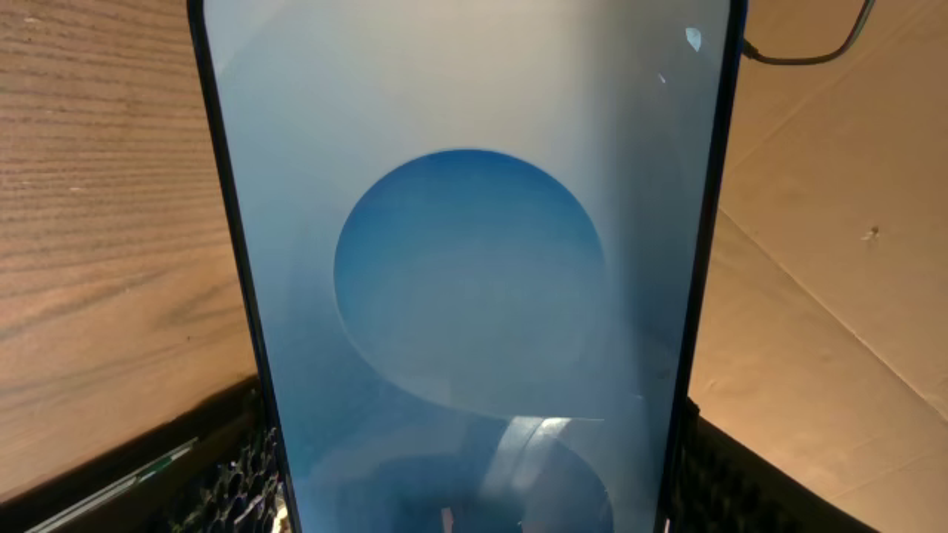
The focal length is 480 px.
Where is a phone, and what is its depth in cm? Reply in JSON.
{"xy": [468, 145], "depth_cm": 7.4}
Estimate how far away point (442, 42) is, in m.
0.07
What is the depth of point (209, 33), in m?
0.07
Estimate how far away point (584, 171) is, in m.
0.07
